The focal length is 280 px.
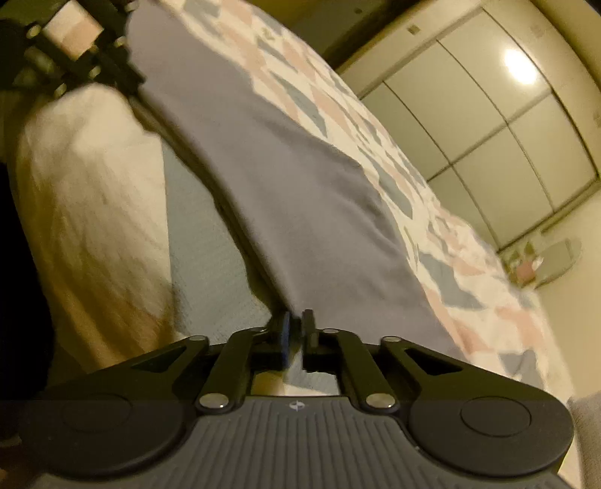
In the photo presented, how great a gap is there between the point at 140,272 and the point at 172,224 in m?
0.03

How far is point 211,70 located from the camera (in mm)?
253

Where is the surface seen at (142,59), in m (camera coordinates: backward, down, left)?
(-0.175, -0.173, 0.137)

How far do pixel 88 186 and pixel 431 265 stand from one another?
0.54m

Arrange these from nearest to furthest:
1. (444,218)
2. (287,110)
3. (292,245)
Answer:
(292,245) → (287,110) → (444,218)

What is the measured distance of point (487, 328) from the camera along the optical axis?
41.1 cm

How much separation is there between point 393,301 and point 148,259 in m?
0.20

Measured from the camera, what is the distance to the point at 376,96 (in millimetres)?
1934

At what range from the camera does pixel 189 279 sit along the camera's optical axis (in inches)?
4.90

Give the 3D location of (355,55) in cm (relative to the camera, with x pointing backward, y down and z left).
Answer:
(-185.4, -164.1, -47.4)

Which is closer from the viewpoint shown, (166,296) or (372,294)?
(166,296)

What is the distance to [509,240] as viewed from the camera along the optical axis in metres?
1.82

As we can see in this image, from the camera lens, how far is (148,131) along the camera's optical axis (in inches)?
6.15

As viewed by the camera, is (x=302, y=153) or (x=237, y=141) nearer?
(x=237, y=141)

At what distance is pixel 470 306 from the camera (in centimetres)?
47.0

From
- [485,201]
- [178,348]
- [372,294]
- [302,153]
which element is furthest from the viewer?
[485,201]

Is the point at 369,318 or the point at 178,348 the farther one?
the point at 369,318

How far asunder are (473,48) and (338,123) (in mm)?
2005

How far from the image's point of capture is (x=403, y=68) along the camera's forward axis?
1754mm

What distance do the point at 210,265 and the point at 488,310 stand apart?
54.1 cm

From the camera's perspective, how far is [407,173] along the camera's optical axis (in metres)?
0.88

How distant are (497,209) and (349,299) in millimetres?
2259

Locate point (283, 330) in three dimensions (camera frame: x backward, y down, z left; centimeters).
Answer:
(-10.5, 2.9, 0.5)
